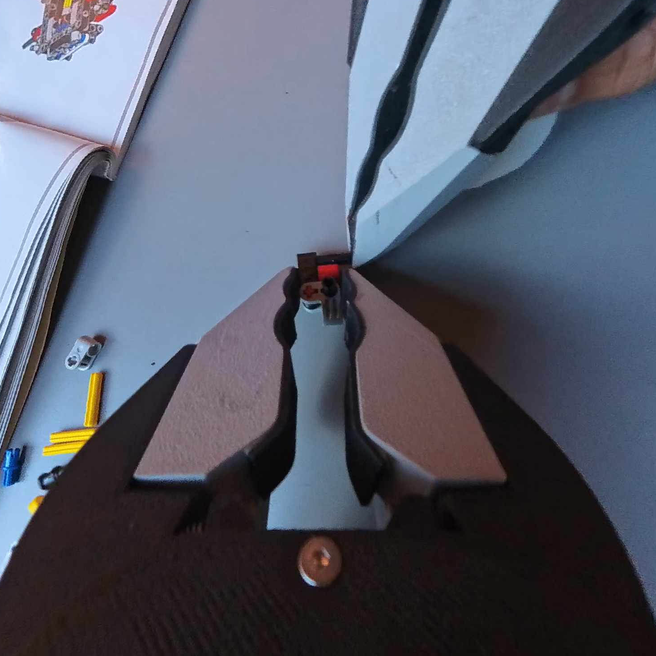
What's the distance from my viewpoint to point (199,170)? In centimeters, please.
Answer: 17.3 cm.
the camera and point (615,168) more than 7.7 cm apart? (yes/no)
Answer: Yes.
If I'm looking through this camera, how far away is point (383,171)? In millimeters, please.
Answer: 111 mm.
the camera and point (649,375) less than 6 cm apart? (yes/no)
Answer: No.
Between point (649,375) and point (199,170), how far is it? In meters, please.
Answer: 0.204 m.
